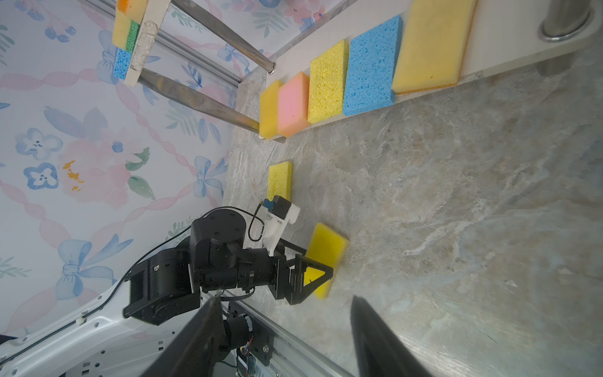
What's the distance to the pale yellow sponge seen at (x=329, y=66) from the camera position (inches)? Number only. 15.0
